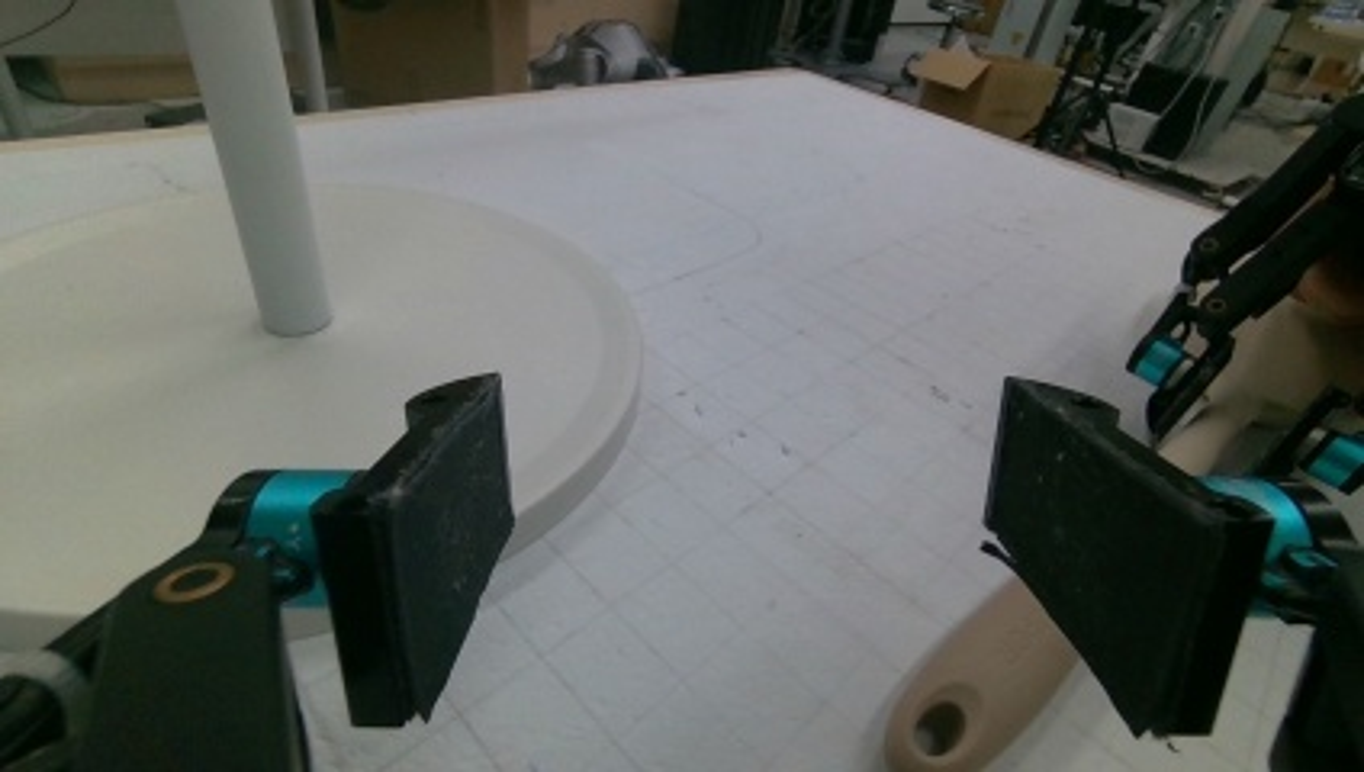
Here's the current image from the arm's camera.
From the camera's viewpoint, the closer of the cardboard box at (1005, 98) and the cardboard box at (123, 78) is the cardboard box at (123, 78).
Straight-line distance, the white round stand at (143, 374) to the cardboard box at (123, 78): 2450 mm.
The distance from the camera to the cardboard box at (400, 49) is 2126 mm.
